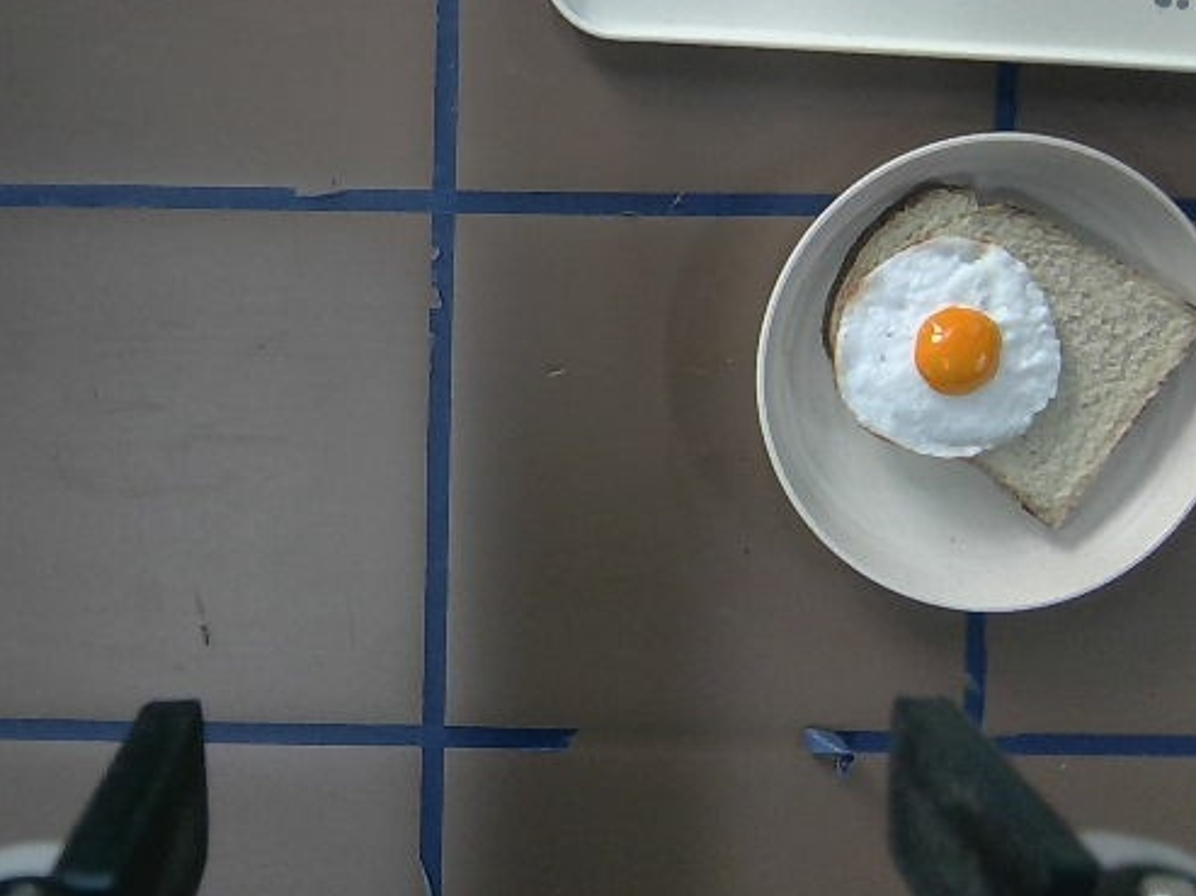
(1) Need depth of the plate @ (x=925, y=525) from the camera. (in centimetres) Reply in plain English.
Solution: From the lens, the plate @ (x=925, y=525) is about 48.9 cm away.
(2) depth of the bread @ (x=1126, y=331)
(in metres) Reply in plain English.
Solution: The bread @ (x=1126, y=331) lies at roughly 0.465 m from the camera.
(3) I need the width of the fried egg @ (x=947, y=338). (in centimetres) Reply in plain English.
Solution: In reality, the fried egg @ (x=947, y=338) is 9.0 cm wide.
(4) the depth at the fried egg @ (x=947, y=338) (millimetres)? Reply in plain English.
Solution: The fried egg @ (x=947, y=338) lies at roughly 454 mm from the camera.
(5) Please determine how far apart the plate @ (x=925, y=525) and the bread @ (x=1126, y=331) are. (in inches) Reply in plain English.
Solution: In the real scene, the plate @ (x=925, y=525) and the bread @ (x=1126, y=331) are separated by 4.5 in, point to point.
